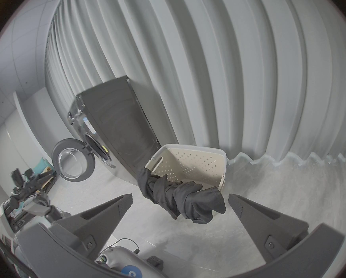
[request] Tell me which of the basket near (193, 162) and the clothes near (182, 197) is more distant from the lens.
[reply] the basket
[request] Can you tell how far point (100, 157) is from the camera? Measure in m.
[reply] approx. 0.856 metres
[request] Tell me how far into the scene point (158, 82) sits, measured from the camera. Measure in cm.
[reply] approx. 61.4 centimetres
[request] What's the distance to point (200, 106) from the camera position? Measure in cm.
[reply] approx. 59.8 centimetres
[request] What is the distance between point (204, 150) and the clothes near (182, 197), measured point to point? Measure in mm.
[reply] approx. 259 millimetres
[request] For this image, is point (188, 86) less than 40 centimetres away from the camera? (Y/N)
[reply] N
